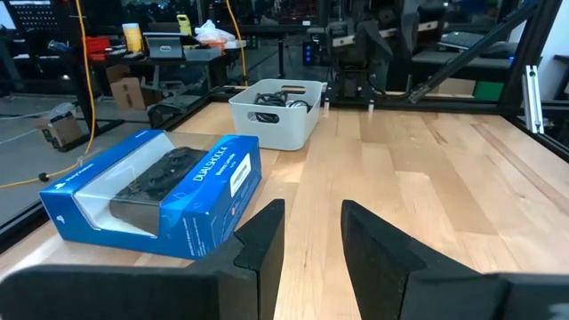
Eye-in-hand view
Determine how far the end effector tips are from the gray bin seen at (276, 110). 38.3 centimetres.
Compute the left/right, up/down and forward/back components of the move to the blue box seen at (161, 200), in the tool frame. 13.7 centimetres left, then 7.8 centimetres down, then 16.1 centimetres forward.
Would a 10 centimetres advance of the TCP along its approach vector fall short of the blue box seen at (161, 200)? Yes.
